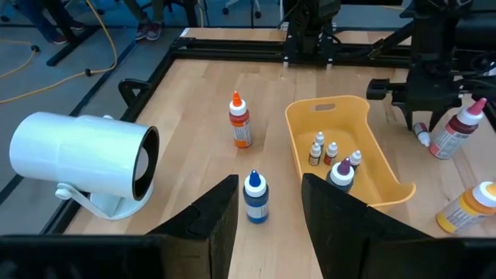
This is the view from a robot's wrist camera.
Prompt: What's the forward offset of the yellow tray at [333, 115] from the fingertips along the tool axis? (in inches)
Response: About 13.8 in, forward only.

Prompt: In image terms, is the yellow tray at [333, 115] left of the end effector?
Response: No

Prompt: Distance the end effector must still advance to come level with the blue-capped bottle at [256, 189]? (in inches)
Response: Around 7.0 in forward.

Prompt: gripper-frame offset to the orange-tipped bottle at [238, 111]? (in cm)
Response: The fingertips will meet the orange-tipped bottle at [238, 111] after a gripper-frame move of 3.1 cm to the left, 3.8 cm down and 30.8 cm forward.

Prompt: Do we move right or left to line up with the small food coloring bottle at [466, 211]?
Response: Pretty sure it's right.

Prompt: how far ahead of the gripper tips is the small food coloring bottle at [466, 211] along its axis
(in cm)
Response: About 16.9 cm, forward only.

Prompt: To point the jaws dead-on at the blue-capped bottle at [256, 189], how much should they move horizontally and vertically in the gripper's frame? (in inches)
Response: In the gripper's own frame, pointing the fingers straight at the blue-capped bottle at [256, 189] calls for a shift of 0.1 in to the left and 4.2 in down.

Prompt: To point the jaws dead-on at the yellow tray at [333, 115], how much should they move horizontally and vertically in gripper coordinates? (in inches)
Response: To line the gripper up with the yellow tray at [333, 115] in its own frame, it should move 5.5 in to the right and 2.2 in down.

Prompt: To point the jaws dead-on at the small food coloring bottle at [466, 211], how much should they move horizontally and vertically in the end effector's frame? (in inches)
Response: Move the gripper 10.3 in to the right and 5.3 in down.

